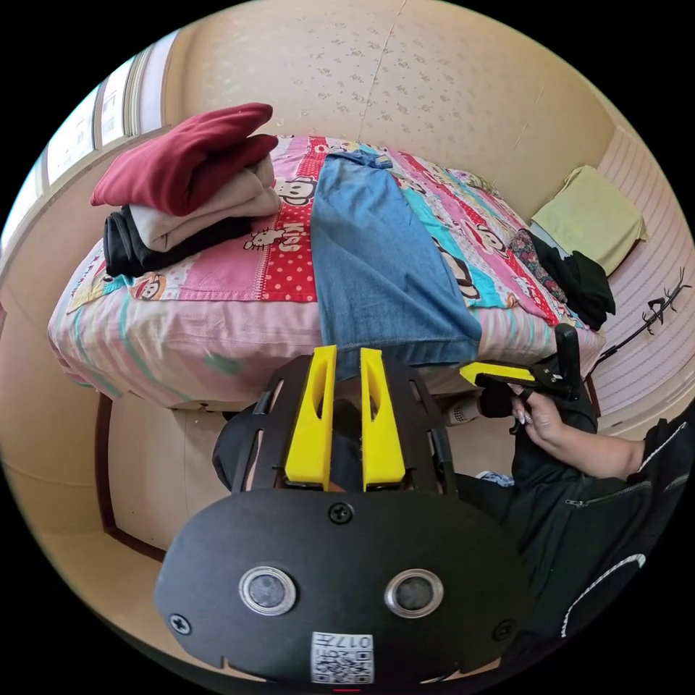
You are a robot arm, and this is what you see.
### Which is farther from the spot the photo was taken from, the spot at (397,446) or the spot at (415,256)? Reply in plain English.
The more distant is the spot at (415,256).

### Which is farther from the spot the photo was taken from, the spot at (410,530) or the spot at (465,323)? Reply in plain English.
The more distant is the spot at (465,323).

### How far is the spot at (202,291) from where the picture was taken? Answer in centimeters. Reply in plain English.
Its depth is about 24.6 cm.

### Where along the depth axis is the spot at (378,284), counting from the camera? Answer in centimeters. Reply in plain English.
Somewhere near 30.5 cm.

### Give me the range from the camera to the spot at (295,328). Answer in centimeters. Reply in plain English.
The spot at (295,328) sits about 27.9 cm away.

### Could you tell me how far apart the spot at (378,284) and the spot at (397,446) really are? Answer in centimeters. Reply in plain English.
Just about 27.5 cm.

